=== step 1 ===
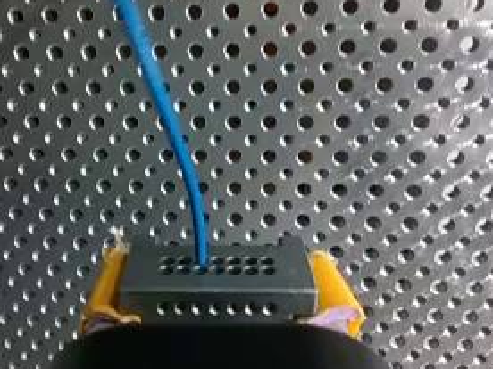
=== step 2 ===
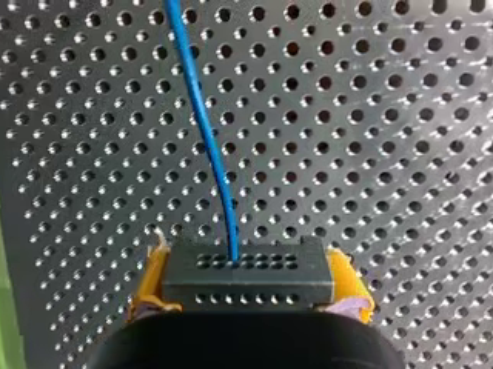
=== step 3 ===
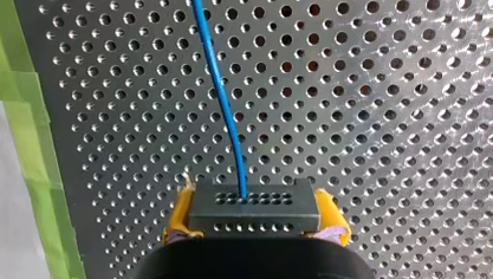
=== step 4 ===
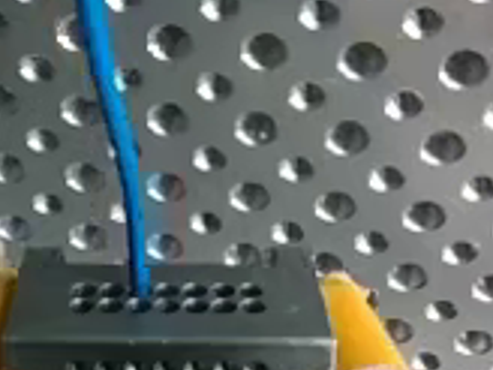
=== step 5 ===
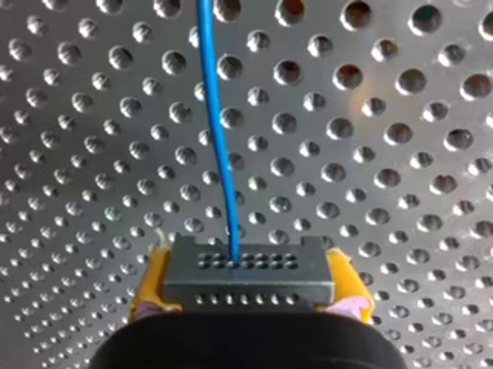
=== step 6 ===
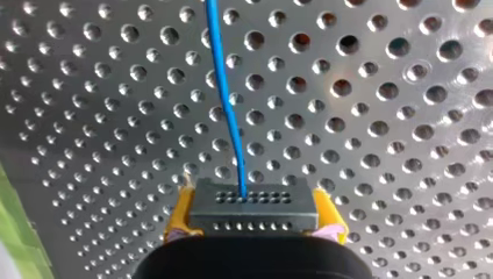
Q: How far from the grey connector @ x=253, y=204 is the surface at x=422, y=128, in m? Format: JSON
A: {"value_m": 0.101}
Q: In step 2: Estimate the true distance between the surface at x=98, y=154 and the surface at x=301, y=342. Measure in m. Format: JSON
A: {"value_m": 0.267}
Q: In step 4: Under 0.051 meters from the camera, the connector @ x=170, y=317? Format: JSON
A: {"value": false}
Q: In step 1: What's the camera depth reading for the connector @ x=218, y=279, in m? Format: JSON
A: {"value_m": 0.113}
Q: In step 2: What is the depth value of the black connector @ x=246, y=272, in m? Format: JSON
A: {"value_m": 0.113}
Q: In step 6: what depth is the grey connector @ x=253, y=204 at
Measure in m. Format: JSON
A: {"value_m": 0.114}
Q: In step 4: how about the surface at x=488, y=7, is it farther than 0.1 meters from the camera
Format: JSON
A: {"value": true}
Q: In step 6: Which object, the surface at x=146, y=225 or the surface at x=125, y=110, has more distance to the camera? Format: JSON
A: {"value": "surface at x=146, y=225"}
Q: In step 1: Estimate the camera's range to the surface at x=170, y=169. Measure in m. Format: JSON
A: {"value_m": 0.316}
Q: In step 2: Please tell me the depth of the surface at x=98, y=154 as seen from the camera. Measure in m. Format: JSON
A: {"value_m": 0.316}
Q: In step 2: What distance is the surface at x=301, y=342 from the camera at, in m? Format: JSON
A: {"value_m": 0.078}
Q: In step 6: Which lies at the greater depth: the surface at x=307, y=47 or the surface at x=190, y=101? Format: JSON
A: {"value": "surface at x=190, y=101"}
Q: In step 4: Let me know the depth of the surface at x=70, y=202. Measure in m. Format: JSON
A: {"value_m": 0.222}
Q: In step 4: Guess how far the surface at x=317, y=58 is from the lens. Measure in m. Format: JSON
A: {"value_m": 0.190}
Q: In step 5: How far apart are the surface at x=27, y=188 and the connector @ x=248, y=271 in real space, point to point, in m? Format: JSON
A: {"value_m": 0.154}
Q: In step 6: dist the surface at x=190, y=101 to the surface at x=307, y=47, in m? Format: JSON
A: {"value_m": 0.066}
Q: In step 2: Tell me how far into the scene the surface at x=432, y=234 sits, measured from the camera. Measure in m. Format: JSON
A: {"value_m": 0.309}
